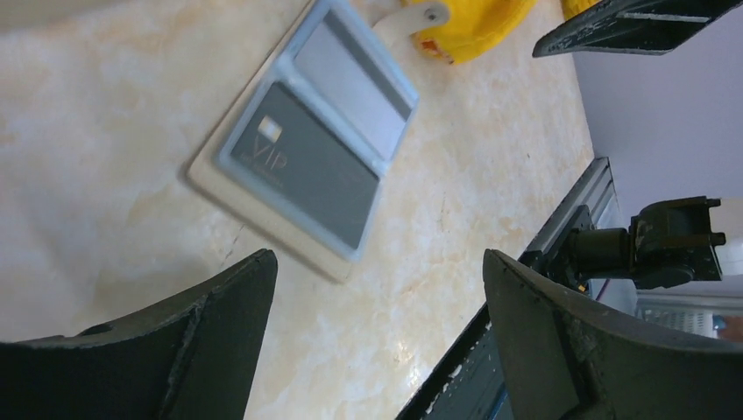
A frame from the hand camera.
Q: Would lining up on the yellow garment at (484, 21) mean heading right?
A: yes
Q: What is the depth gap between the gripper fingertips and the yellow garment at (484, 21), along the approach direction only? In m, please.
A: 0.288 m
